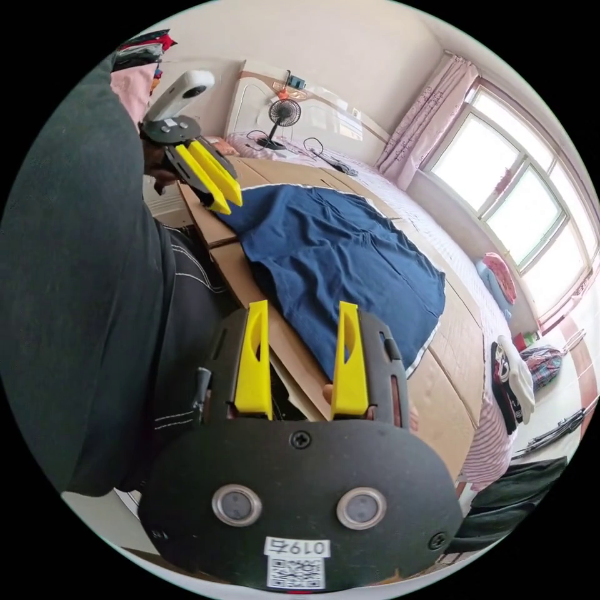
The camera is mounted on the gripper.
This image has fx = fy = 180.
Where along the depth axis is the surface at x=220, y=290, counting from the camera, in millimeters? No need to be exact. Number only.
240

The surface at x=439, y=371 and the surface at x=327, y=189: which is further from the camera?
surface at x=327, y=189

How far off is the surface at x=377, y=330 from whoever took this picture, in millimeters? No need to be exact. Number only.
90

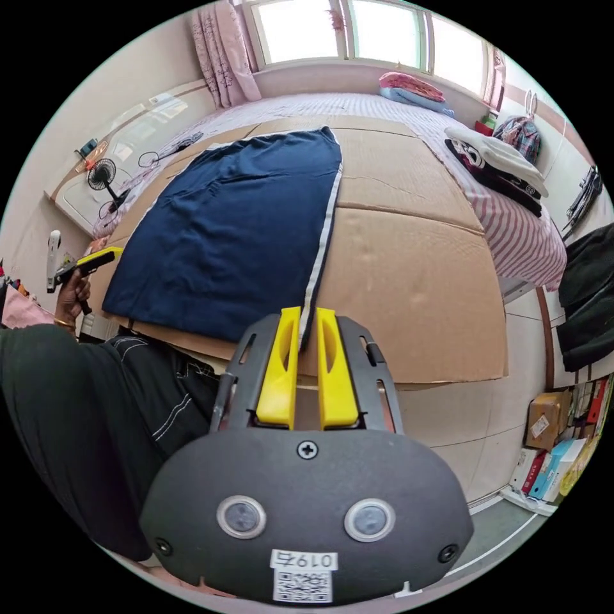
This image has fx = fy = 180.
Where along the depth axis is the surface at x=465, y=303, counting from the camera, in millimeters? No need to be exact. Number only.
195

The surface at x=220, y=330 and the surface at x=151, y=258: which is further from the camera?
surface at x=151, y=258

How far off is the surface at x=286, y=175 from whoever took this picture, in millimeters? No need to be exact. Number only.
303

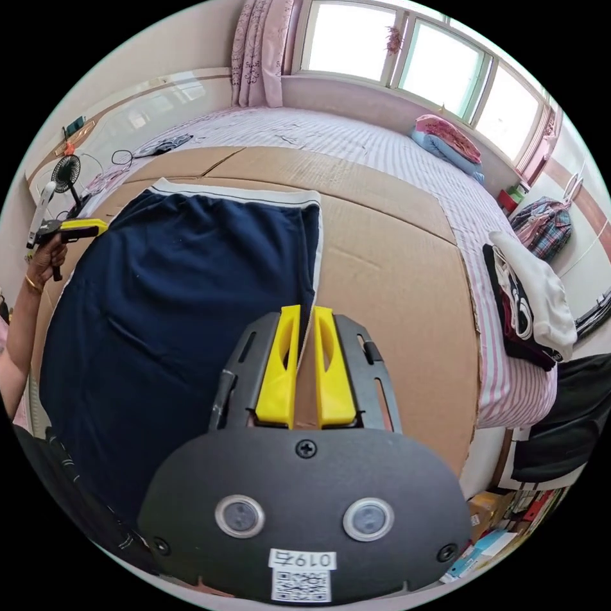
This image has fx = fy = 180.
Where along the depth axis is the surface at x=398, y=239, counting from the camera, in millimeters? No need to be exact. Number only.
293

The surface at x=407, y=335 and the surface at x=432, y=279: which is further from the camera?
surface at x=432, y=279

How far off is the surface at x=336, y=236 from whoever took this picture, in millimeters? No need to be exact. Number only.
276

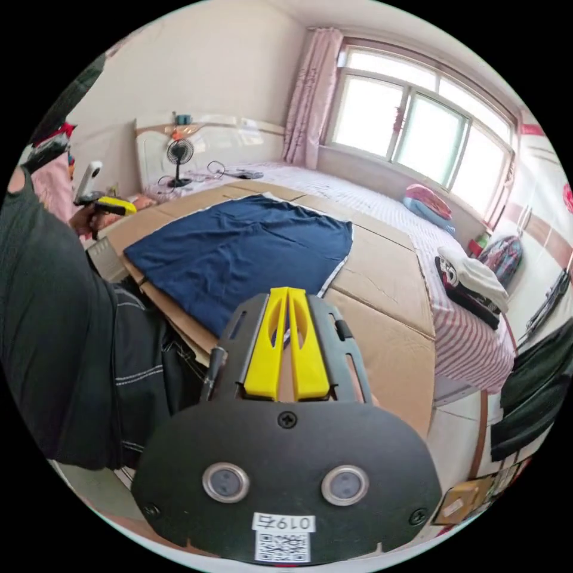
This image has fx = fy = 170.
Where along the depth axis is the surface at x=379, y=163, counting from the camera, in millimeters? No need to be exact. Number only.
1641

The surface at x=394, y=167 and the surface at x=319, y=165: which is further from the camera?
surface at x=319, y=165

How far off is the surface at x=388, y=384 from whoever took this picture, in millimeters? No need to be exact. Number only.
235

